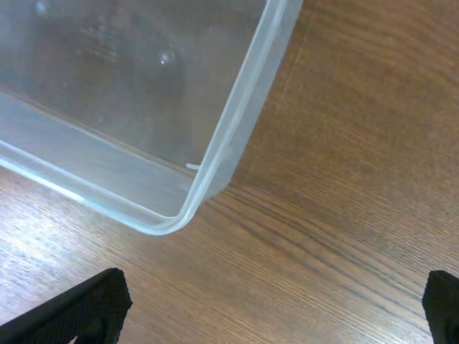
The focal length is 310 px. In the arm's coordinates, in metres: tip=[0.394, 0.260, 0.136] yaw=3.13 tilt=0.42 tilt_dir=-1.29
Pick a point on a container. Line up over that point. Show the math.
Container: pixel (120, 84)
Spot straight below the gripper: (297, 211)
Offset right in the image ≈ -0.145 m
Offset up in the image ≈ 0.101 m
Image right, in the arm's axes = (cos(yaw), sin(yaw)) = (cos(3.13), sin(3.13)) = (-1.000, 0.012)
Image up, in the arm's axes = (-sin(yaw), cos(yaw)) = (-0.012, -1.000)
Move = offset right · image right + offset up · image up = -0.145 · (-1.000, 0.012) + 0.101 · (-0.012, -1.000) = (0.144, -0.103) m
New position = tip + move = (0.394, 0.260) + (0.144, -0.103) = (0.538, 0.157) m
Length of the move = √(0.144² + (-0.103)²) = 0.177 m
Already lined up (within 0.02 m)? 0.177 ≥ 0.02, so no
